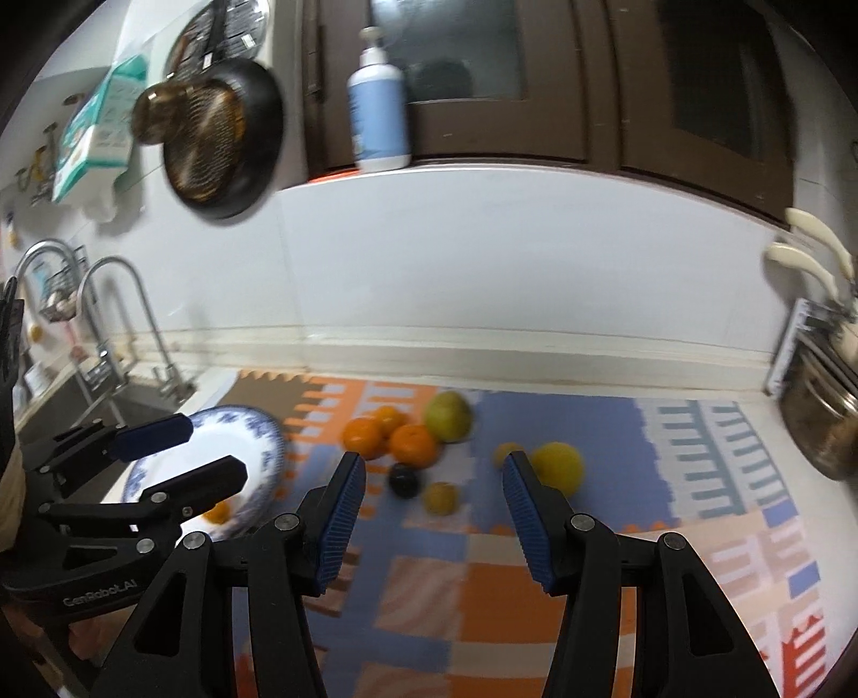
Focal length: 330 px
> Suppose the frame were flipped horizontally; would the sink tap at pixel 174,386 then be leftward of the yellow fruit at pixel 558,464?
no
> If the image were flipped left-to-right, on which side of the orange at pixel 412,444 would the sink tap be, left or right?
right
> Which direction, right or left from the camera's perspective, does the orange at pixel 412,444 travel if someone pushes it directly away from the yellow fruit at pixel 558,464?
left
